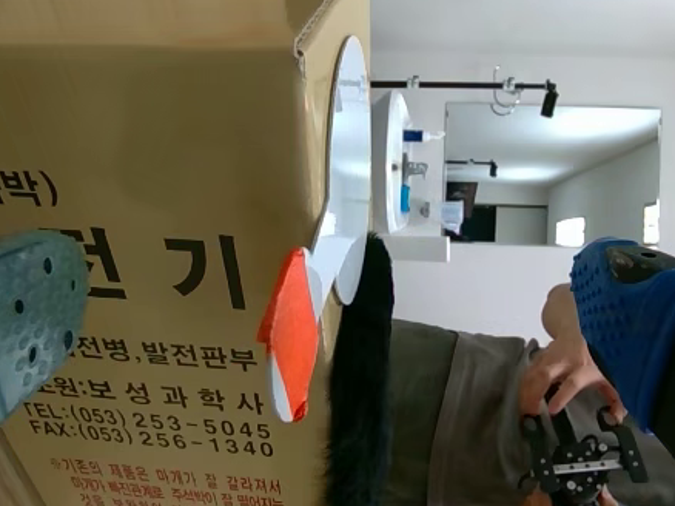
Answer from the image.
Query: how much farther is point 638,60 compared to point 439,477
Result: Approx. 1.29 m.
Query: For the log: distance between point 638,60 and point 439,477?
Result: Approx. 1.99 m.
Query: What depth does the camera see point 276,480 at?
Result: Approx. 0.18 m.
Query: Pick the farther one: point 615,222 or point 356,127.
Result: Point 615,222.
Query: is point 540,255 further away than 1 m from cam
(yes/no)
Result: Yes.
Query: Distance of point 560,198 from the lens?
Result: Approx. 2.72 m.
Query: How far off is point 540,255 from point 276,480?
Result: Approx. 2.37 m.
